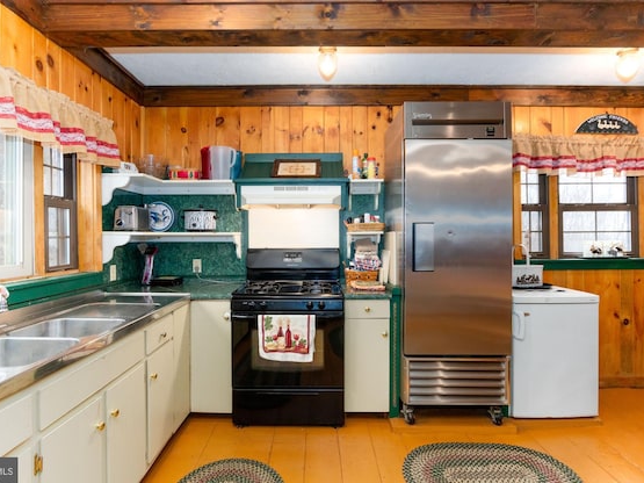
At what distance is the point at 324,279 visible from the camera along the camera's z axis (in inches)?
129

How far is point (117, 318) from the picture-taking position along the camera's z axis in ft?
6.62

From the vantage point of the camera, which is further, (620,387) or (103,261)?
(620,387)

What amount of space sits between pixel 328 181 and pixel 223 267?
3.77 ft

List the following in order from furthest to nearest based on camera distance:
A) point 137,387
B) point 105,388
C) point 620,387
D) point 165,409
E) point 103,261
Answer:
point 620,387 → point 103,261 → point 165,409 → point 137,387 → point 105,388

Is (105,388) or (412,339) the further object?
(412,339)

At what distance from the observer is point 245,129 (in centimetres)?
338

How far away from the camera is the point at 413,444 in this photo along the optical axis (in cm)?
252

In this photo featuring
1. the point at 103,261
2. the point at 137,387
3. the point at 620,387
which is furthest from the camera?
the point at 620,387

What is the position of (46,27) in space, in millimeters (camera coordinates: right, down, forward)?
(-1483, -1155, 2125)

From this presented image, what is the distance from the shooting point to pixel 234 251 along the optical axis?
338cm

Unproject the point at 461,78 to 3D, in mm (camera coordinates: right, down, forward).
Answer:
(1106, -1298, 3229)

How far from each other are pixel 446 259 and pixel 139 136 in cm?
261

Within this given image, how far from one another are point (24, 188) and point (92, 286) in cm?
74

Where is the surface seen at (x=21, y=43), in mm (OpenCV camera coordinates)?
(-1518, -1000, 1988)

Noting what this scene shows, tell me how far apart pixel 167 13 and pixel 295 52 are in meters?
0.89

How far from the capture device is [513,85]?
3.42m

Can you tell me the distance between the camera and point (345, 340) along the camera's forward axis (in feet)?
8.89

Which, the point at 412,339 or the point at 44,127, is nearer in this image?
the point at 44,127

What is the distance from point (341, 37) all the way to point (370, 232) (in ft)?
4.53

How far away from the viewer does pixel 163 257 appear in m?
3.36

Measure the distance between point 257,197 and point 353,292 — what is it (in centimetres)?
105

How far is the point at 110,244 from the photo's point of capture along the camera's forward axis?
8.90 feet
